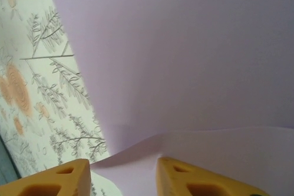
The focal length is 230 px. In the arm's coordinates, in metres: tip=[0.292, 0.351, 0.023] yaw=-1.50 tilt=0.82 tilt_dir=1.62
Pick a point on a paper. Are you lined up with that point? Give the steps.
Paper: pixel (199, 39)
Going straight down, the gripper lands at: (140, 158)
Offset right in the picture ≈ 0.019 m
Offset up in the picture ≈ 0.055 m
Picture right, in the arm's axes = (cos(yaw), sin(yaw)) = (cos(-1.50), sin(-1.50)) = (0.071, -0.997)
Picture up, in the arm's axes = (-sin(yaw), cos(yaw)) = (0.997, 0.071)
Move = offset right × picture right + offset up × picture up = 0.019 × (0.071, -0.997) + 0.055 × (0.997, 0.071) = (0.056, -0.015) m
Goal = tip + move = (0.292, 0.351) + (0.056, -0.015) = (0.348, 0.336) m
Distance to move = √(0.056² + (-0.015)²) = 0.058 m
Lined up (within 0.02 m)? 0.058 ≥ 0.02, so no
